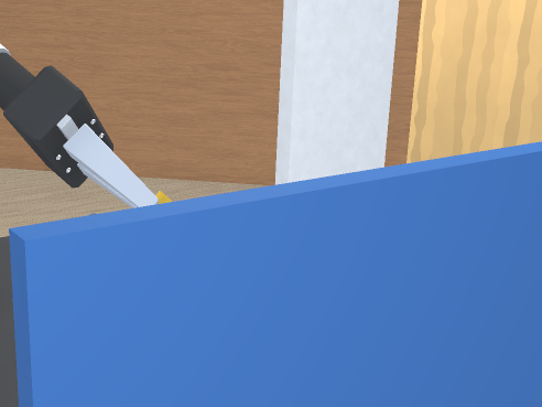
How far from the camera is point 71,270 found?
0.38 meters

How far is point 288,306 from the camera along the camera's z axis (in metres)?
0.47

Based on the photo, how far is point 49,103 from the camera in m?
0.68

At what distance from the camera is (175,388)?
440mm

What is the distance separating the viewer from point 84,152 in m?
0.71
